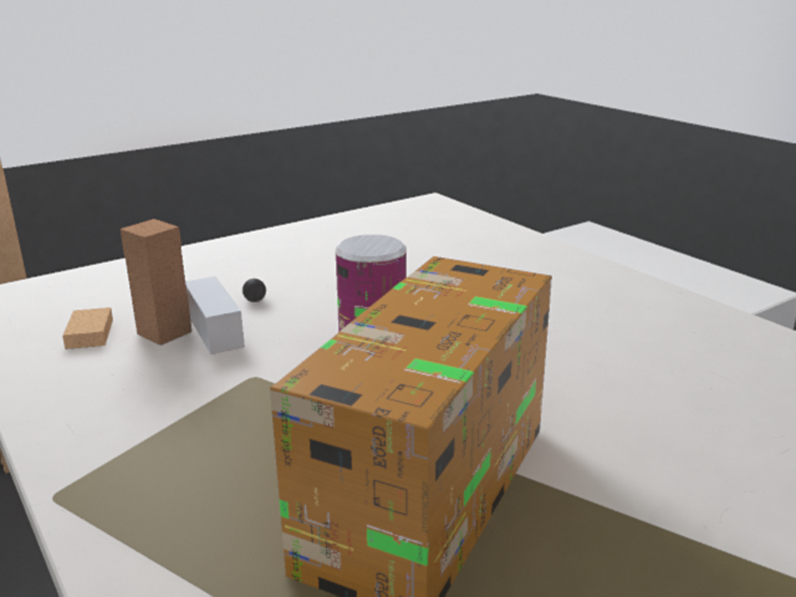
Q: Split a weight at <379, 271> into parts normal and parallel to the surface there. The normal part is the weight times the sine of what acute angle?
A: approx. 0 deg
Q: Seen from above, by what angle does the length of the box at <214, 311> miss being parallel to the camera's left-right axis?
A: approx. 64 deg
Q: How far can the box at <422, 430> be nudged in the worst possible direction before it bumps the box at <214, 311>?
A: approx. 22.9 centimeters
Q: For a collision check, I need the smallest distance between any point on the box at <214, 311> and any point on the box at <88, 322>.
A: approx. 8.4 centimeters
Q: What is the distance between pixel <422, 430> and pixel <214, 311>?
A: approx. 44.5 centimeters
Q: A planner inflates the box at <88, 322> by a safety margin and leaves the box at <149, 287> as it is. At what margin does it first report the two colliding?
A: approx. 3.1 centimeters
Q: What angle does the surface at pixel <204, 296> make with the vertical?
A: approx. 90 deg
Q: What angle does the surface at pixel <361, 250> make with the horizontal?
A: approx. 1 deg
